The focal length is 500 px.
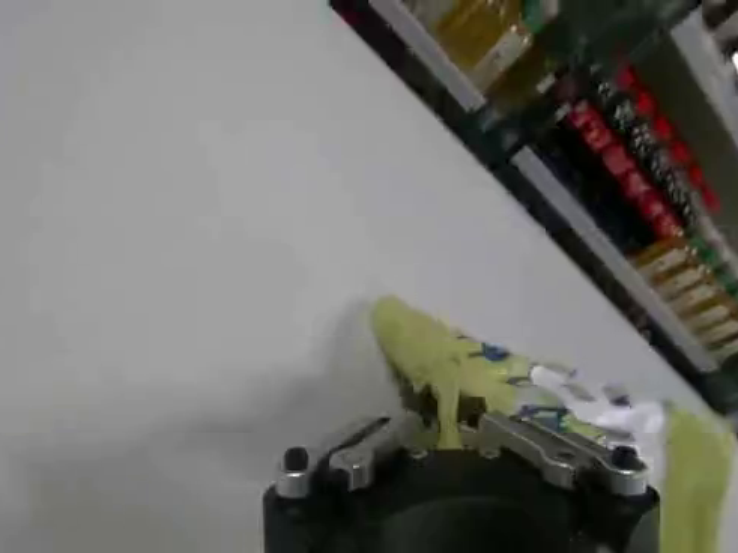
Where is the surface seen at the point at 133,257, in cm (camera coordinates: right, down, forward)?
(-8.2, -0.6, 18.1)

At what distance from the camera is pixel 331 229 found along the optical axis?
0.271m

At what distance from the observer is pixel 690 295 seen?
116.8cm

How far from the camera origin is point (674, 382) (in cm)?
63.3

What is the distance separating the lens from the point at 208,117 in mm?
247

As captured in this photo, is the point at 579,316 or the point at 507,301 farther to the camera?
the point at 579,316

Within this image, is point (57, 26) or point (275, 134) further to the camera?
point (275, 134)

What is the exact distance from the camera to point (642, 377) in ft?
1.776

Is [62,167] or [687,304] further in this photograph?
[687,304]

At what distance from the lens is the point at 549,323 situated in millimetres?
423

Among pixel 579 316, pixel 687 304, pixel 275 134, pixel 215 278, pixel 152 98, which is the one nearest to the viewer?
pixel 215 278

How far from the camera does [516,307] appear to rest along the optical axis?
1.288 ft

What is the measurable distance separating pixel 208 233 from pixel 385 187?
0.159 m

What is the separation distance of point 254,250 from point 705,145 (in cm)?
144.0

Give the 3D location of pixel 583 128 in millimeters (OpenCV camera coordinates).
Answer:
(438, -301, 975)

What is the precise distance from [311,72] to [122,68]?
15.3cm

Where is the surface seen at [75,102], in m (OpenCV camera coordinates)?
(-0.111, -0.066, 0.199)

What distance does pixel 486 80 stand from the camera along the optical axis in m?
0.945

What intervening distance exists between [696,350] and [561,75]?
2.879 ft

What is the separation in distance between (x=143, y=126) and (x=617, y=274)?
1162mm

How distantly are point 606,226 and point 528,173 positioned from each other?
24.9 centimetres

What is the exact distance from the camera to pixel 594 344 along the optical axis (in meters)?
0.484

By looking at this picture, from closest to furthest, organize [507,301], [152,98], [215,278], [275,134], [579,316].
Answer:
[215,278] → [152,98] → [275,134] → [507,301] → [579,316]
